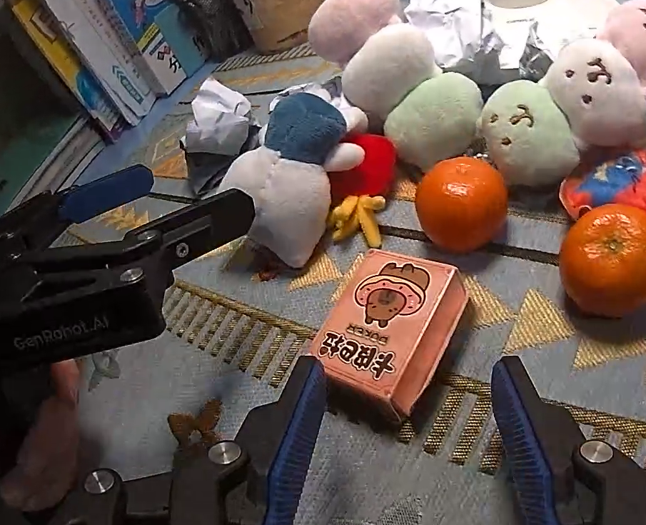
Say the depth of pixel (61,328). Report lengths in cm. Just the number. 11.0
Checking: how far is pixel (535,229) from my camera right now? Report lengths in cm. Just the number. 17.1
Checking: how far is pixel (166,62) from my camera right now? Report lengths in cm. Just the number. 50.2
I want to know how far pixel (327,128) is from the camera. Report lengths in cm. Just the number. 19.4
